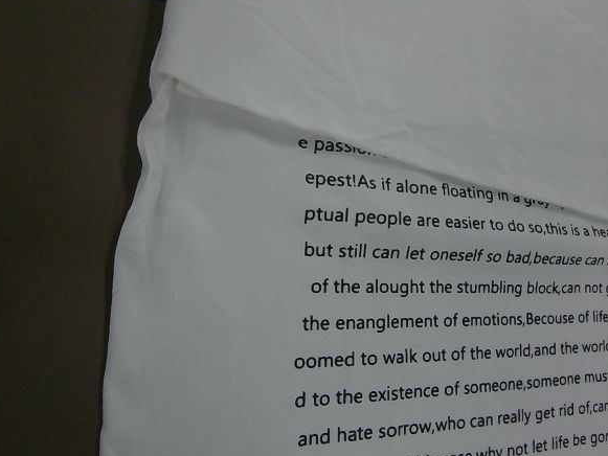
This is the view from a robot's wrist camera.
Q: Pixel [564, 36] closer than pixel [231, 92]? Yes or no?
A: No.
Q: Say the depth of pixel [160, 191].
A: About 26.6 cm.
Q: Depth comparison between pixel [239, 95] and pixel [449, 33]: which is farther?
A: Pixel [449, 33].
